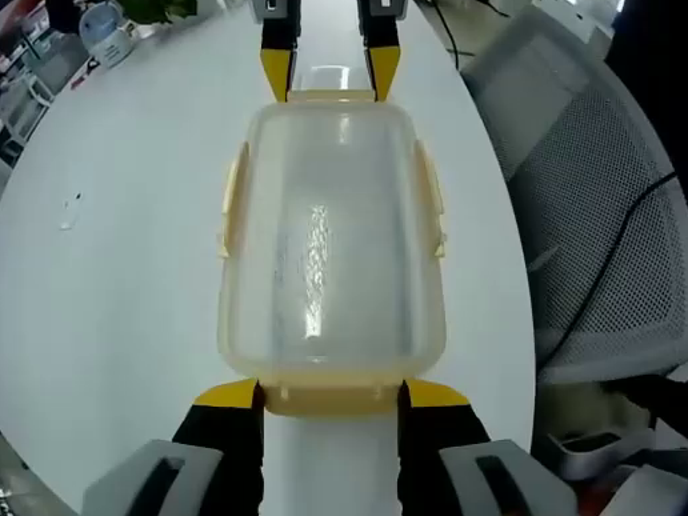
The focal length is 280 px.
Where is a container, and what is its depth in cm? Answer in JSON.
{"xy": [332, 303], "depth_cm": 13.2}
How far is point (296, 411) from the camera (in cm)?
10.6
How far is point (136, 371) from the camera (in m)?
0.208
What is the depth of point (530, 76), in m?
0.257
